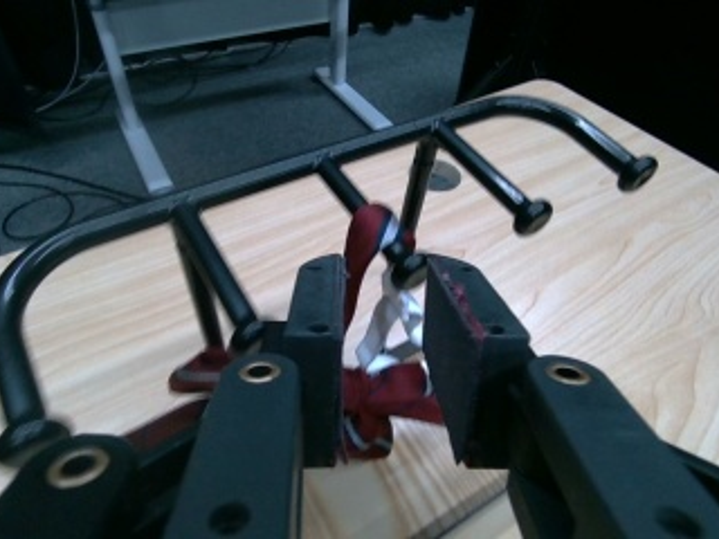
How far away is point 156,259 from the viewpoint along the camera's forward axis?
1.197 feet

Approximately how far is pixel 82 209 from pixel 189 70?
77.6cm

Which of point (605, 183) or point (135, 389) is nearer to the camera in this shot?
point (135, 389)

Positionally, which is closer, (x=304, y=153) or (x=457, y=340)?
(x=457, y=340)

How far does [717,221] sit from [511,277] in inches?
8.43

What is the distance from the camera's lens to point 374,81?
1.835m

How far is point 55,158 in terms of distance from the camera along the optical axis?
1418 millimetres

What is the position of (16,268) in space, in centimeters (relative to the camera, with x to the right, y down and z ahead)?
(-8.0, 0.0, 10.9)

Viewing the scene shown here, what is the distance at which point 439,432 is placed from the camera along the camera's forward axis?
0.928 feet

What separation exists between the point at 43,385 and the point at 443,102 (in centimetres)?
169.8

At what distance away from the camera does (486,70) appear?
1341 millimetres

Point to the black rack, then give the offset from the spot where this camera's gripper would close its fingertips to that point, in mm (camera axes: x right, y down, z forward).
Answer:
(232, 192), offset (-41, -30, 24)

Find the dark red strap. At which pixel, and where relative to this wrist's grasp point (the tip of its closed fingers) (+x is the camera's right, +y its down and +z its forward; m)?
(369, 241), offset (-0.002, -0.014, 0.003)

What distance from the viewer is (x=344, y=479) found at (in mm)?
261

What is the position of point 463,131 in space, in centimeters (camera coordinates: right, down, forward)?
(10.7, -14.3, 50.8)

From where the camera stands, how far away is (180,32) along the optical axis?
138.9 centimetres

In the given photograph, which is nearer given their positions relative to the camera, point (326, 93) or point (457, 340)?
point (457, 340)

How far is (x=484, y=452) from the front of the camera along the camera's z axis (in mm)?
81

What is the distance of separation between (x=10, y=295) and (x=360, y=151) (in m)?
0.103
